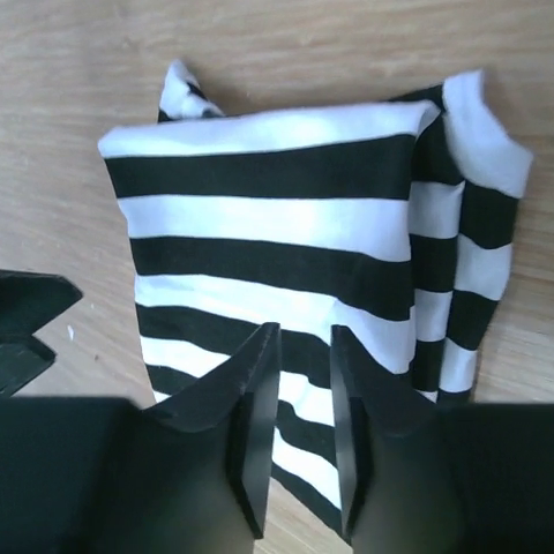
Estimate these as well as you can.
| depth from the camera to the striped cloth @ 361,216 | 151 millimetres |
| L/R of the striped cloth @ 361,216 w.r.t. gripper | Right |
